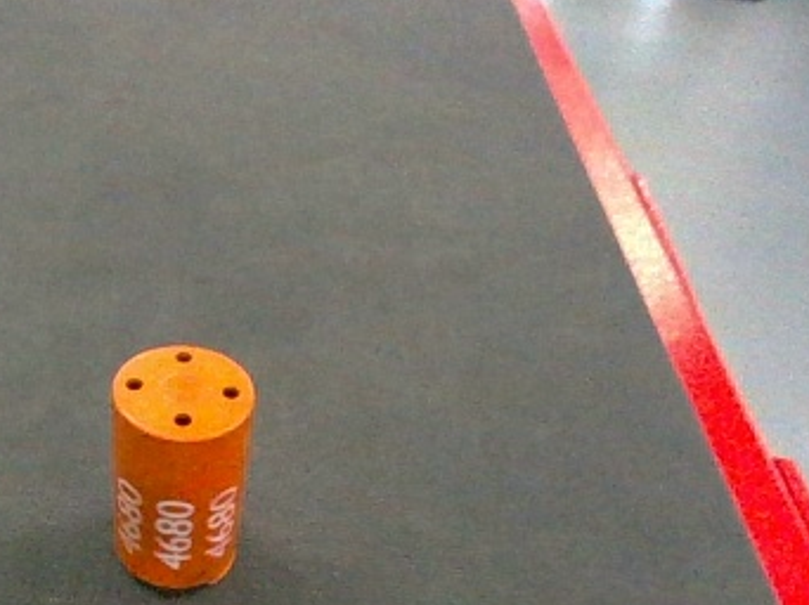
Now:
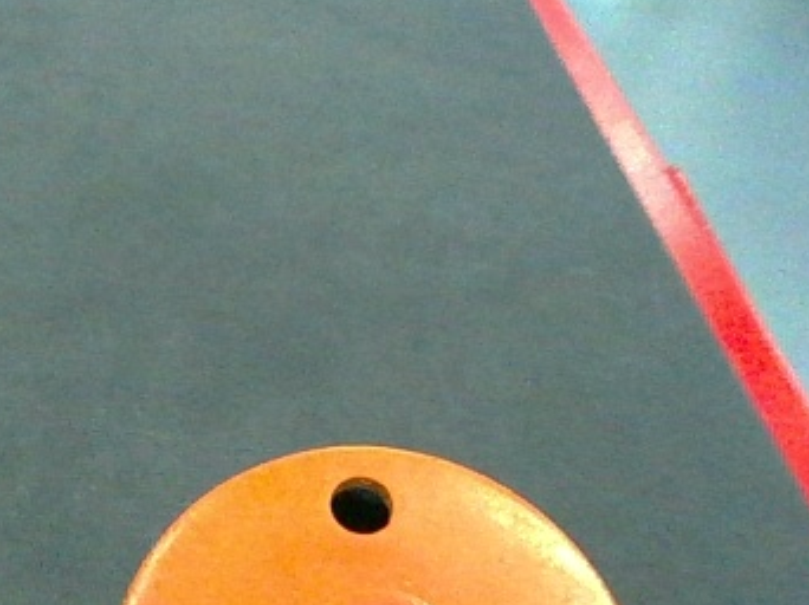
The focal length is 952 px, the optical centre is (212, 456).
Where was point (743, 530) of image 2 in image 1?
[649, 469]
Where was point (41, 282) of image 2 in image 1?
[62, 250]
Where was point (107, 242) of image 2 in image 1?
[121, 220]
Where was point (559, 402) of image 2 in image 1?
[502, 363]
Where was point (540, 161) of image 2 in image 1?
[514, 166]
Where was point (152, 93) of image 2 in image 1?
[170, 99]
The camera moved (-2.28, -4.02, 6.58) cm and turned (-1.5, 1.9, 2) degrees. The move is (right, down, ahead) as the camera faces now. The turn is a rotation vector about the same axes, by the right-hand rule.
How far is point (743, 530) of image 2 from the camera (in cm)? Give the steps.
Match in image 1: (649, 469)
Lens distortion: small
Corrected for the turn = (649, 469) rotated by (1.5, -1.9, -2) degrees = (611, 430)
Shift in x = 611 - 743 = -132 px
Pixels from centre = 611 - 212 = 399 px
Depth = (focal length * move right - pixels from centre * move ahead) / shift = (952 * (-2.28) - 399 * 6.58) / (-132) = (-2170.56 - 2625.42) / (-132) = -4795.98 / (-132) = 36.3 cm
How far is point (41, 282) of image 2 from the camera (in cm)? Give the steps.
Match in image 1: (62, 250)
Lens distortion: small
Corrected for the turn = (62, 250) rotated by (1.5, -1.9, -2) degrees = (21, 228)
Shift in y = 228 - 282 = -54 px
Pixels from centre = 228 - 456 = -228 px
Depth = (focal length * move down - pixels from centre * move ahead) / shift = (952 * (-4.02) - (-228) * 6.58) / (-54) = (-3827.04 - (-1500.24)) / (-54) = -2326.8 / (-54) = 43.1 cm
